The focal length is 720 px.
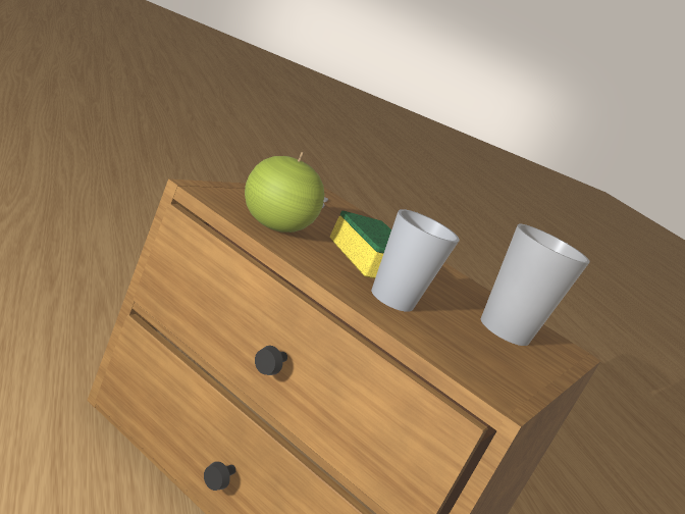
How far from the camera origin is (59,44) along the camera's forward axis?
98.28 inches

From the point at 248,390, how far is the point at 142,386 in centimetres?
14.7

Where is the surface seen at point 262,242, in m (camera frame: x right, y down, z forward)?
(-0.079, -0.015, 0.713)

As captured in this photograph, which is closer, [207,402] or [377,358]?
[377,358]

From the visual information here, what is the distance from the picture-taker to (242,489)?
0.720m

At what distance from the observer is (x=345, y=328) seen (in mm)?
649

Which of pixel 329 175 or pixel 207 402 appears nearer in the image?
pixel 207 402

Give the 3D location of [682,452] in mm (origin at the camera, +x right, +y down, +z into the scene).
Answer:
(721, 415, 1479)

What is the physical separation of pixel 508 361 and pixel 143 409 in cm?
39.5

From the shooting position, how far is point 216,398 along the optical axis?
73.2 centimetres

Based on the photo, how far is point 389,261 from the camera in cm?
68.9

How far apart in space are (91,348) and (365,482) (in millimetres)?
475

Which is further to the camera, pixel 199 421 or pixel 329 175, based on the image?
pixel 329 175

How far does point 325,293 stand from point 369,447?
0.145 metres

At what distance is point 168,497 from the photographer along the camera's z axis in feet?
2.513

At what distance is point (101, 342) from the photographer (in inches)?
38.46

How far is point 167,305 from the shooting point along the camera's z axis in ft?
2.497

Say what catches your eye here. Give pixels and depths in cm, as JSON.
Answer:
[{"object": "cup", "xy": [412, 259], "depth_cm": 67.5}]
